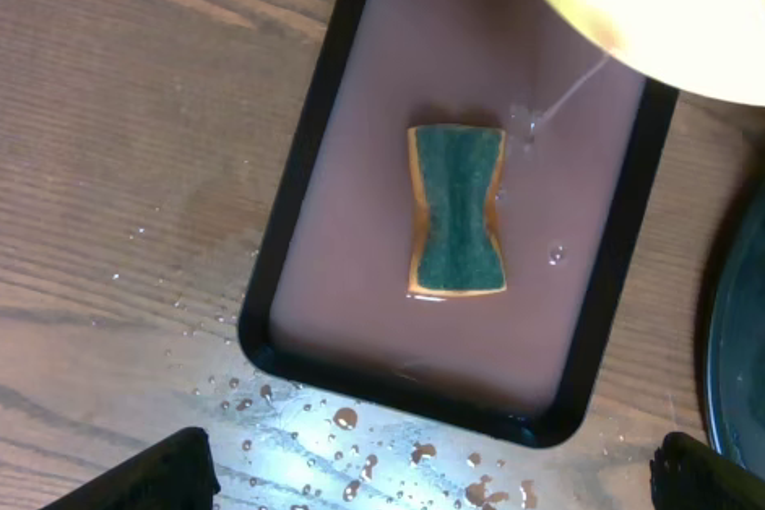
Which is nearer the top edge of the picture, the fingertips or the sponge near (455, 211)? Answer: the sponge near (455, 211)
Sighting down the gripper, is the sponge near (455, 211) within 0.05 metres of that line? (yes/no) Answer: yes
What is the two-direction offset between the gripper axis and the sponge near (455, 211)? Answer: 0.011 metres right, 0.024 metres down
